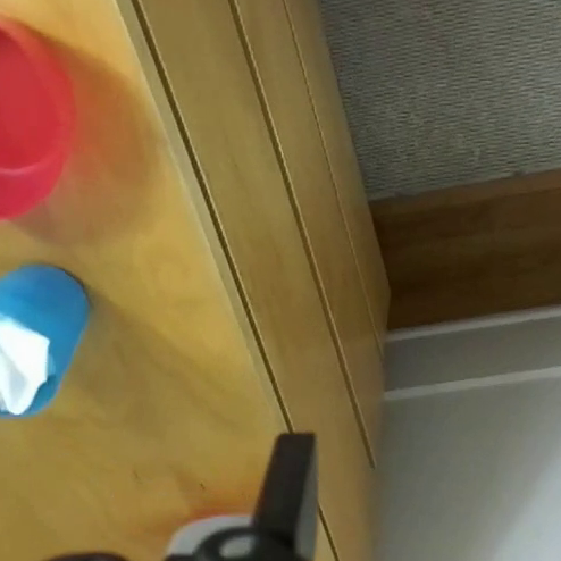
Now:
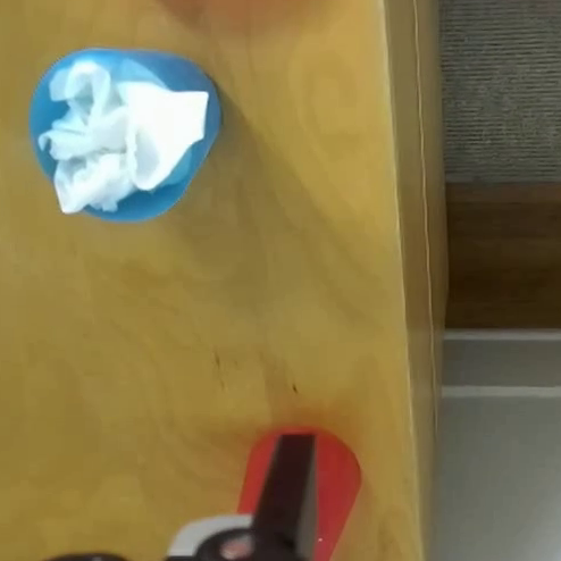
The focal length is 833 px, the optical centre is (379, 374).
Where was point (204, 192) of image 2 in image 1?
[92, 356]
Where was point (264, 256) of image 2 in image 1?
[151, 394]
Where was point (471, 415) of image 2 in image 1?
[424, 415]
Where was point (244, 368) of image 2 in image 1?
[159, 477]
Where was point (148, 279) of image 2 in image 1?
[65, 423]
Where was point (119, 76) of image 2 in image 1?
out of view
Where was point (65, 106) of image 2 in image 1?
out of view
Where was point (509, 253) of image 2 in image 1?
[444, 253]
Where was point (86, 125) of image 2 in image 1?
out of view
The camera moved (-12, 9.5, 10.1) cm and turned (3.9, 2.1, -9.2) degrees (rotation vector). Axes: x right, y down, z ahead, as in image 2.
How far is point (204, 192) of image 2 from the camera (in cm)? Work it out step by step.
In image 1: (92, 356)
Lens distortion: small
With the camera's turn undone = (92, 356) rotated by (-3.9, -2.1, 9.2) degrees = (60, 364)
Parallax in y = 364 − 192 = 172 px
Pixels from centre = 364 − 374 = -10 px
Depth = (focal length × move down − pixels from centre × move ahead) ÷ parallax = (833 × 9.5 − (-10) × 10.1) ÷ 172 = (7913.5 − (-101)) ÷ 172 = 8014.5 ÷ 172 = 46.6 cm
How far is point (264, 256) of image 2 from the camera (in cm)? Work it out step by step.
In image 1: (151, 394)
Lens distortion: small
With the camera's turn undone = (151, 394) rotated by (-3.9, -2.1, 9.2) degrees = (112, 411)
Parallax in y = 411 − 256 = 155 px
Pixels from centre = 411 − 374 = 37 px
Depth = (focal length × move down − pixels from centre × move ahead) ÷ parallax = (833 × 9.5 − 37 × 10.1) ÷ 155 = (7913.5 − 373.7) ÷ 155 = 7539.8 ÷ 155 = 48.6 cm
